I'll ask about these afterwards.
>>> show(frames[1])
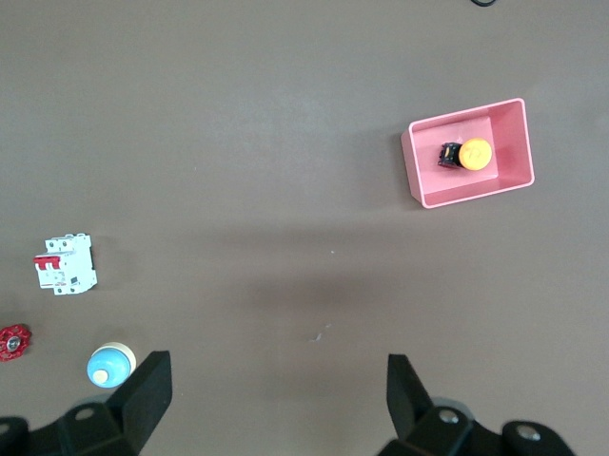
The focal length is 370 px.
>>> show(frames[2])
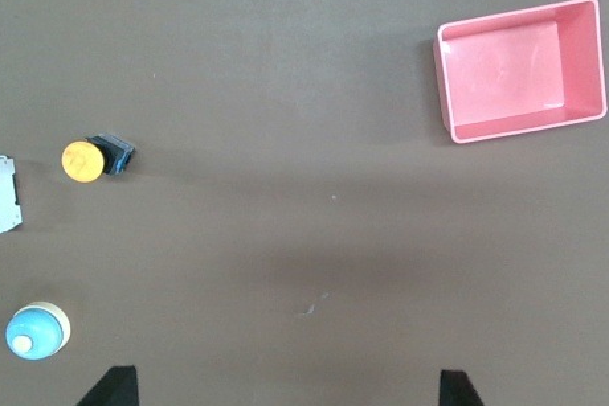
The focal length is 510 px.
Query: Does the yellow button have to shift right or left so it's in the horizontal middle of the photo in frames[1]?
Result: Left
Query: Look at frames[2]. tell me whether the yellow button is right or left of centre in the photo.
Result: Left
